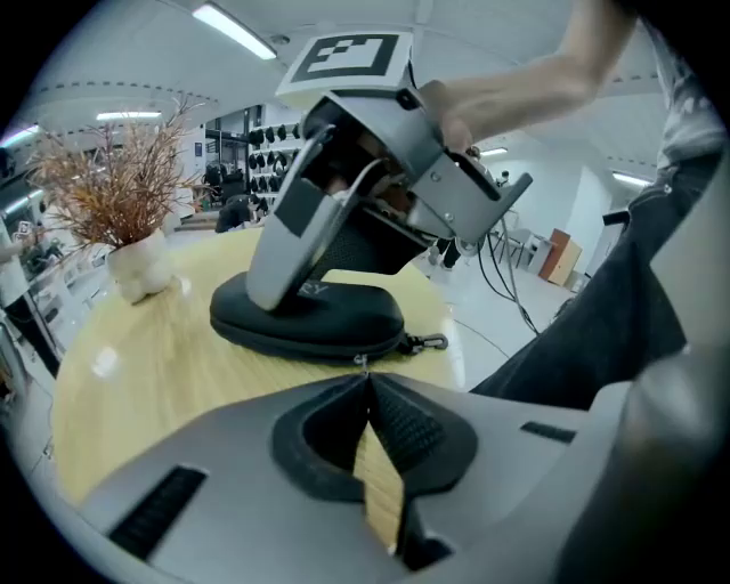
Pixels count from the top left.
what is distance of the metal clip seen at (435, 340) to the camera 162 mm or so.
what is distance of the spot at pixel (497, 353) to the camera 1203 mm or so.
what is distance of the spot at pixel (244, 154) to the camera 3125 mm or so.
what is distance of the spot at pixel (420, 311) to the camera 203 mm or so.
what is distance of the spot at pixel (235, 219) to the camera 1676 mm or so.
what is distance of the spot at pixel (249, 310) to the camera 112 mm or so.
